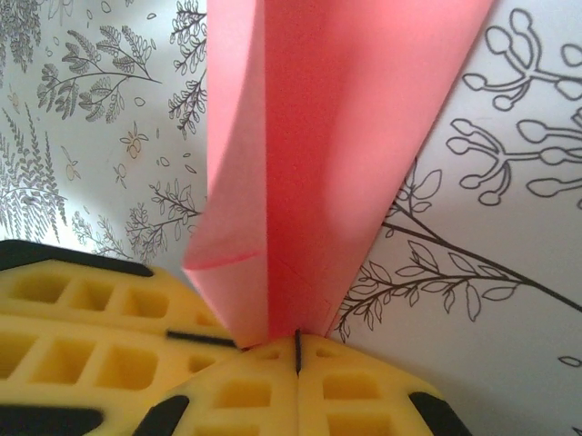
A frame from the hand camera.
Report the depth value at the point at (496, 261). Reply in plain English. -> The z-distance from the camera to the point at (496, 261) is 62 mm.
Quick sanity check: the point at (385, 139) more than 30 mm out from the camera? -> yes
What's the camera's distance to the point at (318, 283)? Reply in plain English. -> Relative to the camera, the point at (318, 283) sits at a depth of 82 mm.
Is the point at (369, 269) in excess of 50 mm from the lens? -> yes
Guess how far the point at (45, 330) is from the lens. Reply in plain English. -> The camera sees the point at (45, 330) at a depth of 72 mm.
